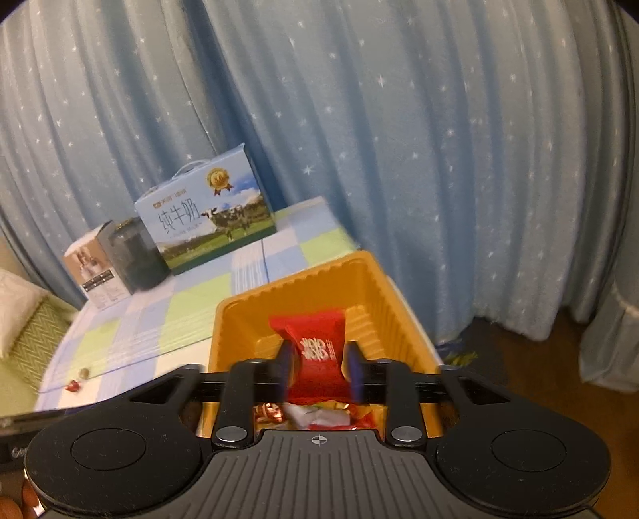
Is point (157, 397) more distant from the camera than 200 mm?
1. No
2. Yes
1.
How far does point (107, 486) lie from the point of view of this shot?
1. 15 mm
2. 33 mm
2.
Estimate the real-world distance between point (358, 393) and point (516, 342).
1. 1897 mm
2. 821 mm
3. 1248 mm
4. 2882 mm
3.
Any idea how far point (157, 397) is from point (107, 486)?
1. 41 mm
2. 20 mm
1.
